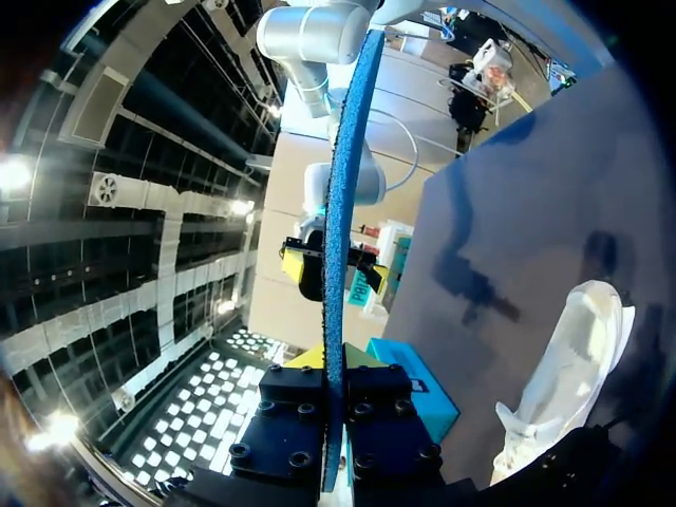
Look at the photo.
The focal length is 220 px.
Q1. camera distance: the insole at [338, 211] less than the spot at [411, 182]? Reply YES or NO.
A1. YES.

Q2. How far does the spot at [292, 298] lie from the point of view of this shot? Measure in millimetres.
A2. 2427mm.

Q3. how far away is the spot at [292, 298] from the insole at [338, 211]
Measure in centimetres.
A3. 244.9cm.

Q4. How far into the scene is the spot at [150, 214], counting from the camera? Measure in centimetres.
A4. 372.0cm.

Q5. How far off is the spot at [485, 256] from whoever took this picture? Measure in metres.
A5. 0.414m.

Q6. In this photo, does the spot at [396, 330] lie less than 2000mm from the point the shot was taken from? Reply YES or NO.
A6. YES.

